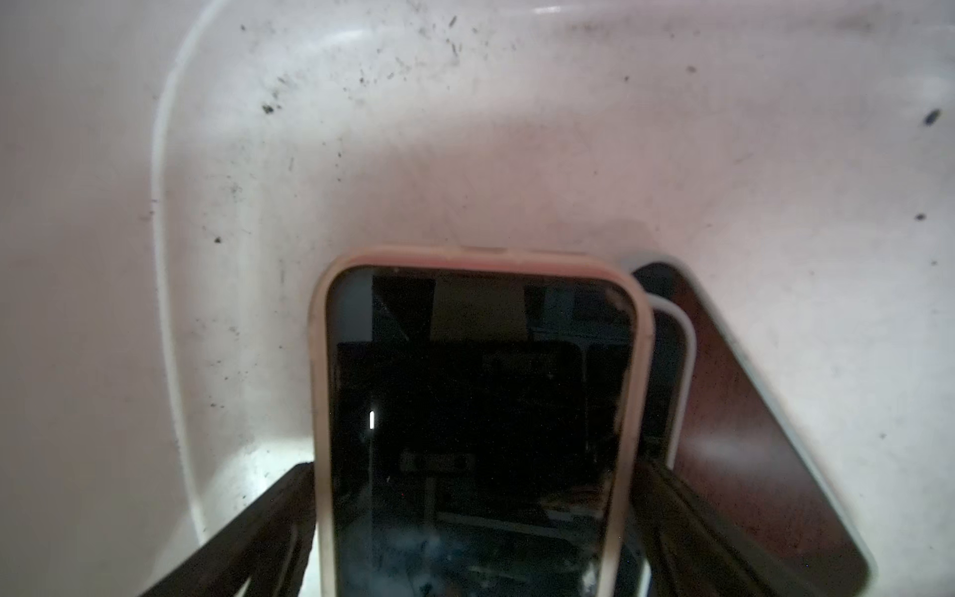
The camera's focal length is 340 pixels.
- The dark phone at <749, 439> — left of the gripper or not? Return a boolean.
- false
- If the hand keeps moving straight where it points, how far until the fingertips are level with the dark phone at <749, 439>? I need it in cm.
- roughly 2.1 cm
